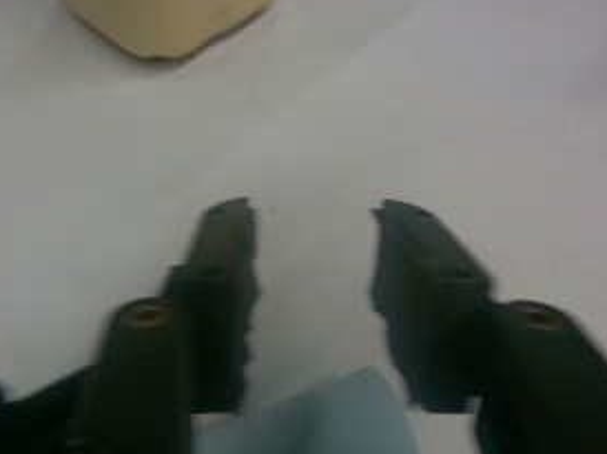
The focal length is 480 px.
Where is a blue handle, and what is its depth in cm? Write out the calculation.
Location: (322, 432)
Endpoints: (218, 428), (410, 428)
Size in the image = 410 - 218 = 192 px
Actual size ≈ 5.3 cm
Depth = focal length * actual size / size in the image = 480 * 5.3 / 192 = 13.2 cm
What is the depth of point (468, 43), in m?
0.219
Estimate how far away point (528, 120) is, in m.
0.195
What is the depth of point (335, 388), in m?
0.137
